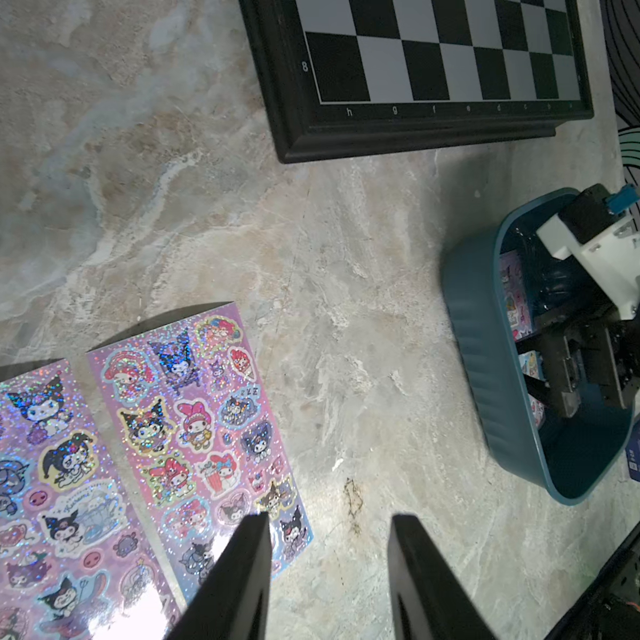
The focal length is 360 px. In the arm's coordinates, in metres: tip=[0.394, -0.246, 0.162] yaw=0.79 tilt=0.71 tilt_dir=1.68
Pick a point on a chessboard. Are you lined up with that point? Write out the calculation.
Chessboard: pixel (423, 66)
Spot straight below the gripper: (218, 425)
Error right in the image ≈ 0.136 m
Error up in the image ≈ 0.240 m
Image right, in the arm's axes = (cos(yaw), sin(yaw)) = (cos(0.79), sin(0.79)) = (0.704, 0.710)
Image up, in the arm's axes = (-sin(yaw), cos(yaw)) = (-0.710, 0.704)
Move = error right × image right + error up × image up = 0.136 × (0.704, 0.710) + 0.240 × (-0.710, 0.704) = (-0.075, 0.266) m
New position = tip + move = (0.394, -0.246) + (-0.075, 0.266) = (0.319, 0.020) m
Length of the move = √((-0.075)² + 0.266²) = 0.276 m
Lined up (within 0.02 m)? 0.276 ≥ 0.02, so no
